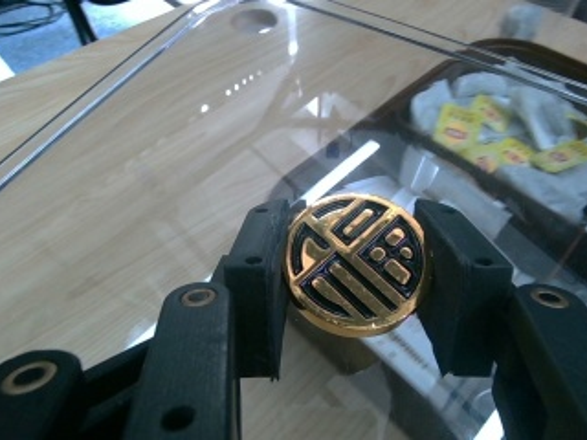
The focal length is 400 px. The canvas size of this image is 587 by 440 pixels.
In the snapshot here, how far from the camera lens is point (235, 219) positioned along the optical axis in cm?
27.2

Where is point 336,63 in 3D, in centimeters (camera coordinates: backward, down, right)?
(-37.2, -14.7, 4.1)

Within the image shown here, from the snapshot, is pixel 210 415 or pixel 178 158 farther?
pixel 178 158

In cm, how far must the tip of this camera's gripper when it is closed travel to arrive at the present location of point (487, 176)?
14.3

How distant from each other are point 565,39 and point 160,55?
404 millimetres

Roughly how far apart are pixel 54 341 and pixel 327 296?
0.668 ft

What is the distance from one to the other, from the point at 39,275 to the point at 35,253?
0.02 m

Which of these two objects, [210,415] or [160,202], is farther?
[160,202]

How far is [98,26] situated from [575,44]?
1.66 m

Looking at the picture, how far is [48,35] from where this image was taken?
1.51m

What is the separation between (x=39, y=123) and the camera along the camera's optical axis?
0.34 m

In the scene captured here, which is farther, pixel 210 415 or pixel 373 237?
pixel 373 237

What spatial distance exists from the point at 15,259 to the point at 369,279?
25.8 cm

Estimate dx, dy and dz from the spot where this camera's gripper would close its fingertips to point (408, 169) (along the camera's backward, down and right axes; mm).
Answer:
(-128, -39, 55)

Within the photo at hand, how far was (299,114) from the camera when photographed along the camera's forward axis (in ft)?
1.09

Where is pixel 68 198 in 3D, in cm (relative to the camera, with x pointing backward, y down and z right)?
(-28.8, -1.5, -15.8)

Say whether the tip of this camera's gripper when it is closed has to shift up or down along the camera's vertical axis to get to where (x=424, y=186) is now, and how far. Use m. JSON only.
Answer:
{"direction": "up", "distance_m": 0.028}

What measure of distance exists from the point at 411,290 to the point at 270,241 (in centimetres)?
3.3

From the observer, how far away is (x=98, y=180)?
0.30 meters

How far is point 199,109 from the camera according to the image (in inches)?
13.43

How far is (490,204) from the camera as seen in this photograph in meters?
0.21

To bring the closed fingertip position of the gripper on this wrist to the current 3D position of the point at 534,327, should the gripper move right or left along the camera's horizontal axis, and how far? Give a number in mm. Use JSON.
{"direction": "right", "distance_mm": 22}

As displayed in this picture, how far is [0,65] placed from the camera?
1412mm

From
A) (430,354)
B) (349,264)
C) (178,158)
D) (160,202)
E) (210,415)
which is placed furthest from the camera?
(178,158)

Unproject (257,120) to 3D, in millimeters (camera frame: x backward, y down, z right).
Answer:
(-329, -82, -29)

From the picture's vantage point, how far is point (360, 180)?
25.7cm

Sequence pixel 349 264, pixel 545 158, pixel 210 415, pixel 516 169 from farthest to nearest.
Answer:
1. pixel 545 158
2. pixel 516 169
3. pixel 349 264
4. pixel 210 415
